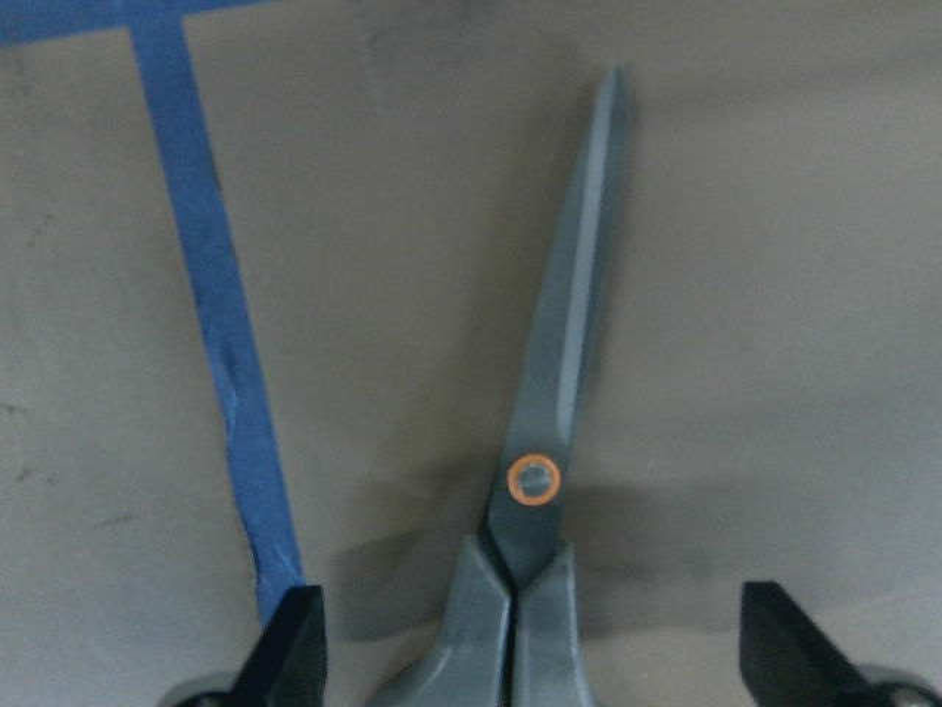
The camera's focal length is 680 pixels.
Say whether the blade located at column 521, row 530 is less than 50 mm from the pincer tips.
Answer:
yes
